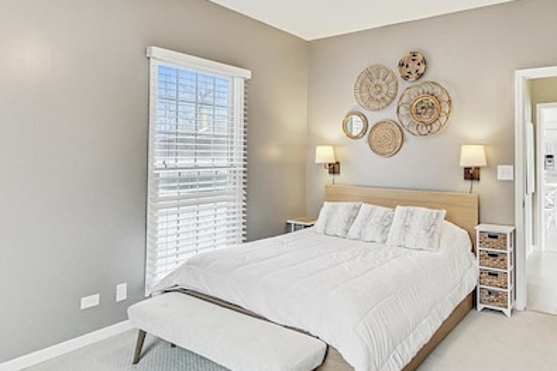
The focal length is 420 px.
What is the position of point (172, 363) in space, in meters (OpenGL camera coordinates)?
(-0.66, -1.14, -2.84)

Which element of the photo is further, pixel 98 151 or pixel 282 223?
pixel 282 223

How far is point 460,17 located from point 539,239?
381 centimetres

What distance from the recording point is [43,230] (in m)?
2.94

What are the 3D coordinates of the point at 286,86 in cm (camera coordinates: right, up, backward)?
(11, 113, -473)

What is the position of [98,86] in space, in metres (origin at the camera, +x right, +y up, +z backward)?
(-1.28, 0.72, -3.14)

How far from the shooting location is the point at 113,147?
3.26 meters

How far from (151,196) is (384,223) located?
6.48 ft

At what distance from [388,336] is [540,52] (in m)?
2.83

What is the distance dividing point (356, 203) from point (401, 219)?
558mm

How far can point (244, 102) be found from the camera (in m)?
4.22

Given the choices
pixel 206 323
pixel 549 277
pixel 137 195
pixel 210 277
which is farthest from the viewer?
pixel 549 277

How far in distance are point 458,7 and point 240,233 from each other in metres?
3.03

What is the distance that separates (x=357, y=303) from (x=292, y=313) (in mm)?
385

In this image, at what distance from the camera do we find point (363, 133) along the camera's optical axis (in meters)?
4.54

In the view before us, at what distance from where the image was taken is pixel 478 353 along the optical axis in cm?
281

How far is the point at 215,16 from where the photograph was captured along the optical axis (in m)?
3.90

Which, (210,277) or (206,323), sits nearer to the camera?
(206,323)

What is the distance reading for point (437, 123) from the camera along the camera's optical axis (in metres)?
3.99

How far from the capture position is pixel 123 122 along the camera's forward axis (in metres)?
3.30

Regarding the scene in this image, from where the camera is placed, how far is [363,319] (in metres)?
2.18

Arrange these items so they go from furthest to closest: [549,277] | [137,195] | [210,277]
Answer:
[549,277] > [137,195] > [210,277]

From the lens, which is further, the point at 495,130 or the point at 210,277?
the point at 495,130
